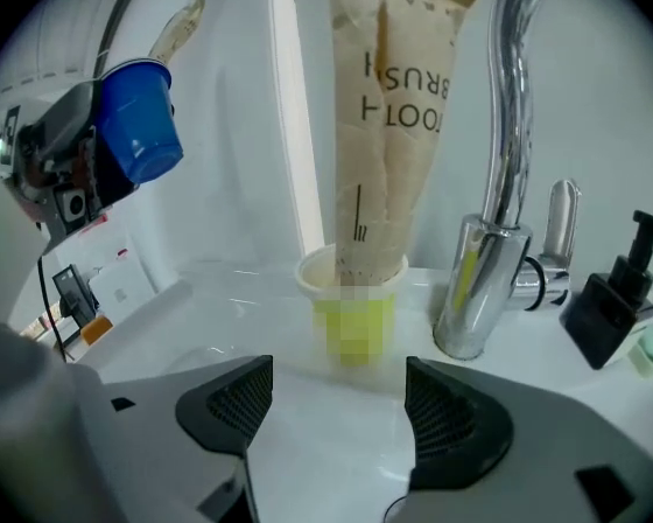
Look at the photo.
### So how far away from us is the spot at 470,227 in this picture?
3.5 inches

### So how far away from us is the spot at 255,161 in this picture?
10.5 inches

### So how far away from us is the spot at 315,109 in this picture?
10.8 inches

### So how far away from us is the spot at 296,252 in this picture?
14.0 inches

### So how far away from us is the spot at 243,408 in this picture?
2.4 inches

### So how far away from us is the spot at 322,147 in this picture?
12.0 inches

